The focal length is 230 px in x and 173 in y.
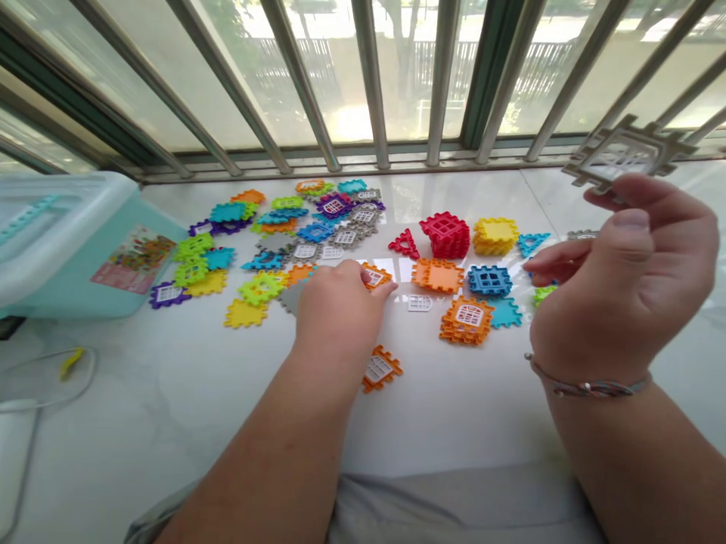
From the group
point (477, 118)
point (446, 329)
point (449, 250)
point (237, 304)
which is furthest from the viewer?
point (477, 118)

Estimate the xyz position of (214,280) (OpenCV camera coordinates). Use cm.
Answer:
(-21.0, 1.7, 38.5)

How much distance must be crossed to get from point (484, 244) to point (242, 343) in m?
0.369

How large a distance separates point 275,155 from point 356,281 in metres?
0.407

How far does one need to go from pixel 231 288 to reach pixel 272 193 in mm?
270

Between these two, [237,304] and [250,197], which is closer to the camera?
[237,304]

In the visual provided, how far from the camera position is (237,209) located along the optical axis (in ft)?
1.445

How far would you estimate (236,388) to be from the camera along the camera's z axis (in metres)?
0.298

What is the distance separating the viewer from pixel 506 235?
297mm

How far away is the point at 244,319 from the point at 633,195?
41.0 centimetres

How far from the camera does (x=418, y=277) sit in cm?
30.9

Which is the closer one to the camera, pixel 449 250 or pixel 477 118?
pixel 449 250

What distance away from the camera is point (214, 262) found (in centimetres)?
40.1

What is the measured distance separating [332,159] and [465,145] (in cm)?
27.8

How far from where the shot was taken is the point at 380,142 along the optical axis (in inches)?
16.75

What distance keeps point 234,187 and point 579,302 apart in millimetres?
615

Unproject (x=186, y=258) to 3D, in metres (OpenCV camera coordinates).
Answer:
(-0.262, -0.027, 0.412)

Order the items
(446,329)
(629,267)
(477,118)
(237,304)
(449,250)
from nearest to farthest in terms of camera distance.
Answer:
(629,267), (446,329), (449,250), (237,304), (477,118)

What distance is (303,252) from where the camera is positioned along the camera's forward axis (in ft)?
1.284

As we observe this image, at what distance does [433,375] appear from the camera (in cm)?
26.1

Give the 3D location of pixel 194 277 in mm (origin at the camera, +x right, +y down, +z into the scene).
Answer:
(-240, 12, 391)

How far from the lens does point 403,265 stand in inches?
13.79
